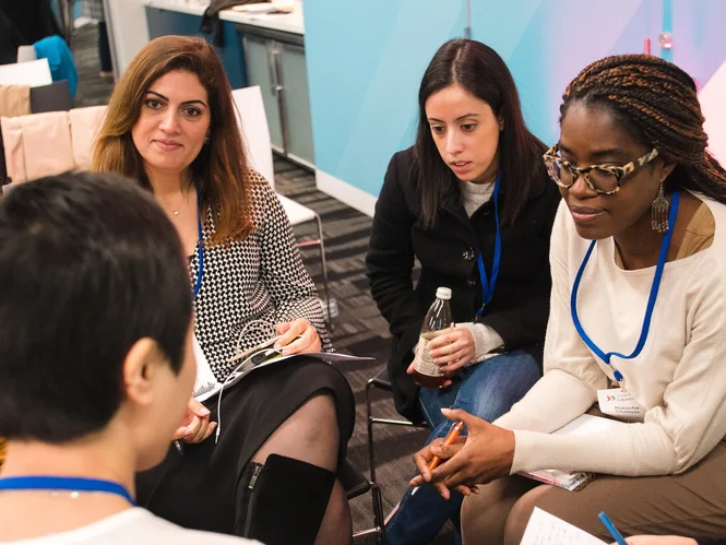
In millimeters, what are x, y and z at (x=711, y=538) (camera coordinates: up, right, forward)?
(-461, 603, 1584)

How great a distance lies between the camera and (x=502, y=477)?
199 cm

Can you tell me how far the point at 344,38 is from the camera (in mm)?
5607

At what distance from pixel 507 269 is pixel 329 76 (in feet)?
12.2

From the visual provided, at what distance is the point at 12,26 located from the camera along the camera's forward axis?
26.0 ft

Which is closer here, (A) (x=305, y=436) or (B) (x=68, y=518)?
(B) (x=68, y=518)

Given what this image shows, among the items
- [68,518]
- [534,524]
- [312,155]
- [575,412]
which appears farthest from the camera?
[312,155]

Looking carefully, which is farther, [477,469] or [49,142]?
[49,142]

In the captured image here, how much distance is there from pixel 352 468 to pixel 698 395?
0.91m

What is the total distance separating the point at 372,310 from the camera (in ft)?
14.8

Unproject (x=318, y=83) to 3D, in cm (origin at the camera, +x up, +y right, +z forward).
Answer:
(123, -29, 609)

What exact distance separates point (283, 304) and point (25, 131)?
196 cm

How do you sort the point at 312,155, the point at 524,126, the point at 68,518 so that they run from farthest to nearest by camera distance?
the point at 312,155 > the point at 524,126 > the point at 68,518

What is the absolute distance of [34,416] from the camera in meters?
0.99

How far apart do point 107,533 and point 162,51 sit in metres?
1.69

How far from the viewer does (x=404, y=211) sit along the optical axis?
103 inches

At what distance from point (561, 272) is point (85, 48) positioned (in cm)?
1061

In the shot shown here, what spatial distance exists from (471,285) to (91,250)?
1652 millimetres

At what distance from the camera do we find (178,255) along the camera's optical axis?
40.5 inches

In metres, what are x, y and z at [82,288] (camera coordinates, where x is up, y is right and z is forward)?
(-0.02, -0.28, 0.95)

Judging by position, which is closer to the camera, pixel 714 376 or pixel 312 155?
pixel 714 376

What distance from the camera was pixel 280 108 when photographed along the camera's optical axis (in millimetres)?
7011

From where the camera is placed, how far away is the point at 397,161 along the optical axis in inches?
104
